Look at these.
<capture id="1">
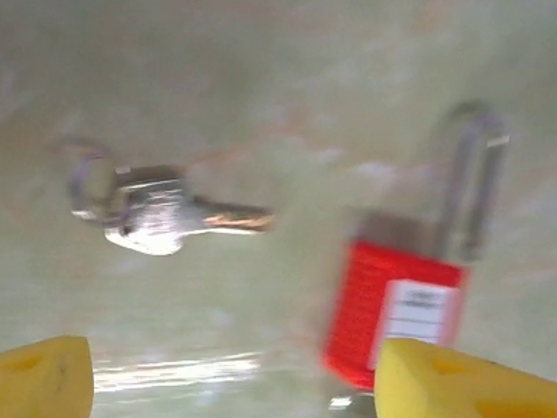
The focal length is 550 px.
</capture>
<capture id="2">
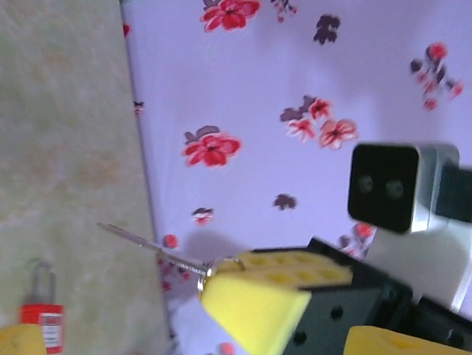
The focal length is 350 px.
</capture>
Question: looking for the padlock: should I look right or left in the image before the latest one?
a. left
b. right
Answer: b. right

